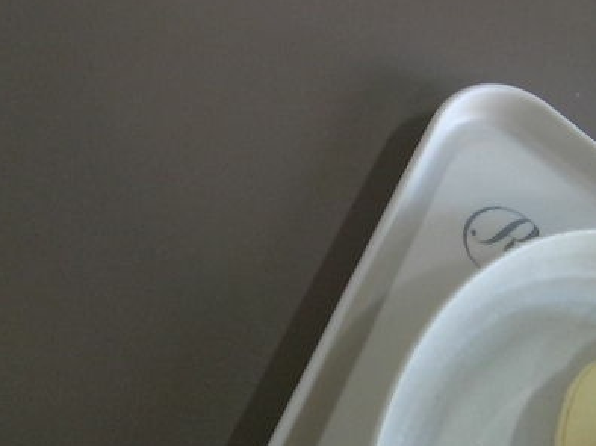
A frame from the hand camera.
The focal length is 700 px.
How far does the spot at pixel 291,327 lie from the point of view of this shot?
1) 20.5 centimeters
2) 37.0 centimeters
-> 1
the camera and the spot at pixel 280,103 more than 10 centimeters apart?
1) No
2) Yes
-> 2
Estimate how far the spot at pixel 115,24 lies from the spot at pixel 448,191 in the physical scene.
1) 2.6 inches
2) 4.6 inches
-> 2
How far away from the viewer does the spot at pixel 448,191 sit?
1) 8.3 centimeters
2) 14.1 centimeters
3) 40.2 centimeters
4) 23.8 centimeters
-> 4
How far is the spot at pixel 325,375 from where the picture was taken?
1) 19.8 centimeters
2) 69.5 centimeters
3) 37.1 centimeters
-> 1
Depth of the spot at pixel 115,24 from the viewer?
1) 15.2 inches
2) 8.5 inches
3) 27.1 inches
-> 2
